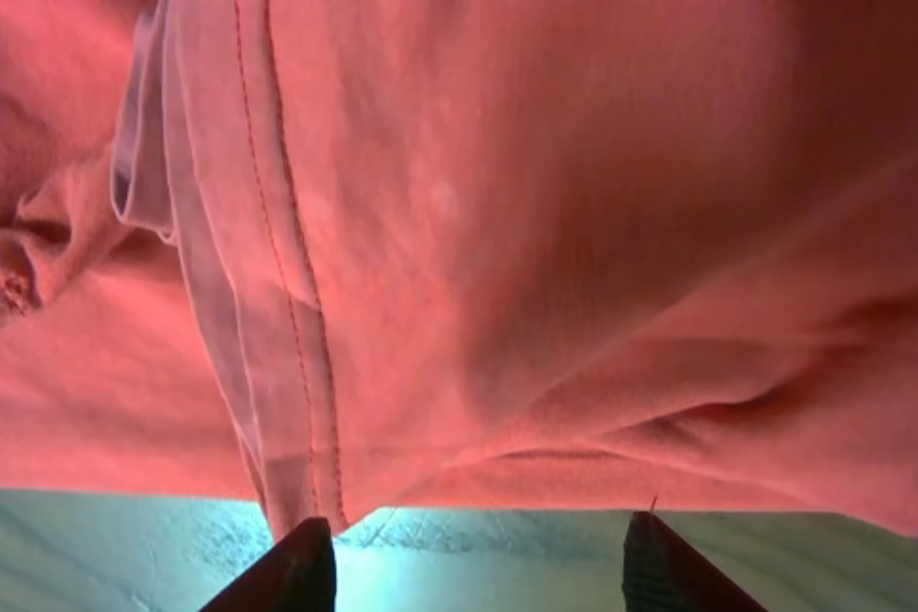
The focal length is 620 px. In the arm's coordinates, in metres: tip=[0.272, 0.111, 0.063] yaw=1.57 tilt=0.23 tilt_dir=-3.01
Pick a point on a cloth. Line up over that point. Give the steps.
Cloth: at (597, 246)
Spot straight below the gripper: (483, 434)
Error right in the picture ≈ 0.025 m
Error up in the picture ≈ 0.046 m
Picture right, in the arm's axes = (cos(yaw), sin(yaw)) = (cos(1.57), sin(1.57)) = (0.001, 1.000)
Picture up, in the arm's axes = (-sin(yaw), cos(yaw)) = (-1.000, 0.001)
Move = error right × picture right + error up × picture up = 0.025 × (0.001, 1.000) + 0.046 × (-1.000, 0.001) = (-0.046, 0.025) m
Target = tip + move = (0.272, 0.111) + (-0.046, 0.025) = (0.226, 0.136) m
Distance to move = √((-0.046)² + 0.025²) = 0.052 m
Lined up before moving (within 0.02 m)? 0.052 ≥ 0.02, so no
